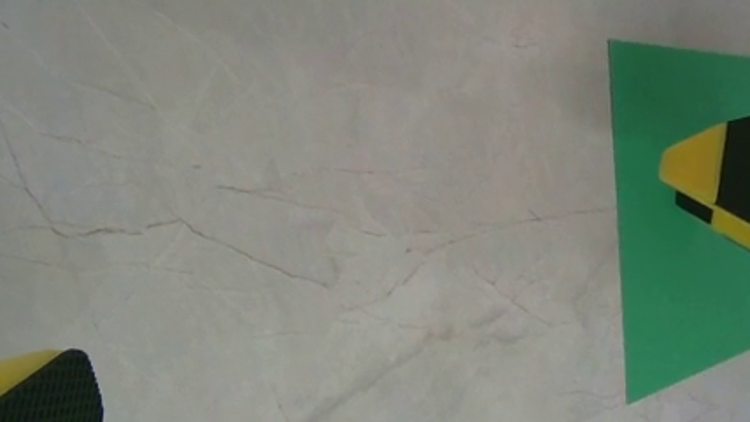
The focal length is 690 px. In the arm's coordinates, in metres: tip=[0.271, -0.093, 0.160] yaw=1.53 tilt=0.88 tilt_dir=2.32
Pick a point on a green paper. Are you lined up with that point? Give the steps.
Green paper: at (701, 300)
Spot straight below the gripper: (110, 292)
Error right in the picture ≈ 0.332 m
Error up in the picture ≈ -0.032 m
Picture right, in the arm's axes = (cos(yaw), sin(yaw)) = (cos(1.53), sin(1.53)) = (0.041, 0.999)
Picture up, in the arm's axes = (-sin(yaw), cos(yaw)) = (-0.999, 0.041)
Move = error right × picture right + error up × picture up = 0.332 × (0.041, 0.999) + (-0.032) × (-0.999, 0.041) = (0.046, 0.330) m
Goal = tip + move = (0.271, -0.093) + (0.046, 0.330) = (0.317, 0.237) m
Length of the move = √(0.046² + 0.330²) = 0.333 m
Lined up (within 0.02 m)? 0.333 ≥ 0.02, so no
